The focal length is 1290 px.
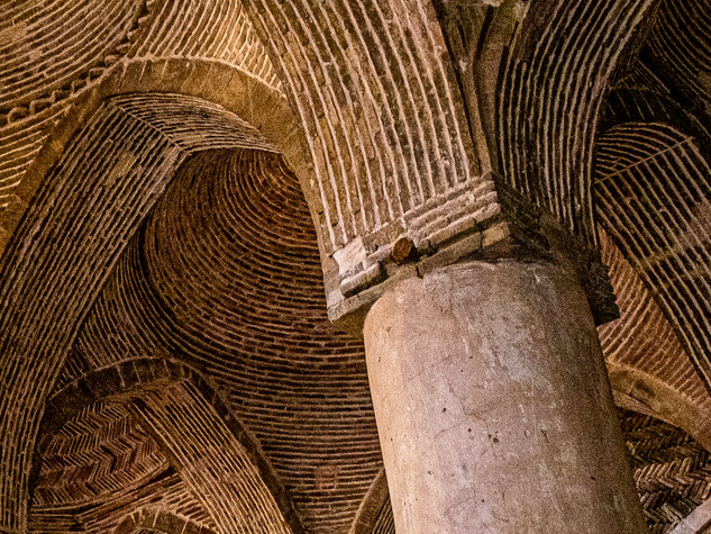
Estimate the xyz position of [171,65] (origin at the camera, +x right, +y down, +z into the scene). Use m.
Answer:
(-1.02, -1.11, 7.08)

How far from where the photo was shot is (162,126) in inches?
304

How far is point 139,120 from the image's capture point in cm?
766

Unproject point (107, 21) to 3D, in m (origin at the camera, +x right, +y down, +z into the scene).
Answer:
(-1.44, -1.42, 7.37)

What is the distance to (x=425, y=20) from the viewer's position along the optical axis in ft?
17.7

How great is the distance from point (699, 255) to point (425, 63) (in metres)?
3.50

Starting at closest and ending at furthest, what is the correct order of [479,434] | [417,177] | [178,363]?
[479,434], [417,177], [178,363]

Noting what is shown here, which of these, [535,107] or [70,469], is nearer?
[535,107]

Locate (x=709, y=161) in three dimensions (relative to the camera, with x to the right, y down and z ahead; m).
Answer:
(2.08, -0.63, 8.10)

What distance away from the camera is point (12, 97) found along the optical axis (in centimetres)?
769

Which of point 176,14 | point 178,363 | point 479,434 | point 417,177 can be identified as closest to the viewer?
point 479,434

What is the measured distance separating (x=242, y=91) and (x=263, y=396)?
4529 mm

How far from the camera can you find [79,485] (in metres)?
11.7

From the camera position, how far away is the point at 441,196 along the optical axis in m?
5.04

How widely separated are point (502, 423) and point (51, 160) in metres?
4.16

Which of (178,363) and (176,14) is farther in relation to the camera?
(178,363)

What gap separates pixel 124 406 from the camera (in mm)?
10538

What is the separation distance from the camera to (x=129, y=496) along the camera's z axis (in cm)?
1159

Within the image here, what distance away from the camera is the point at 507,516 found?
4.14 m

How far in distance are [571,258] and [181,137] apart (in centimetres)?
338

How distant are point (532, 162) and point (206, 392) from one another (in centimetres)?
562

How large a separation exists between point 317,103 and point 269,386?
5396 millimetres

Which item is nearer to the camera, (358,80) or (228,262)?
(358,80)
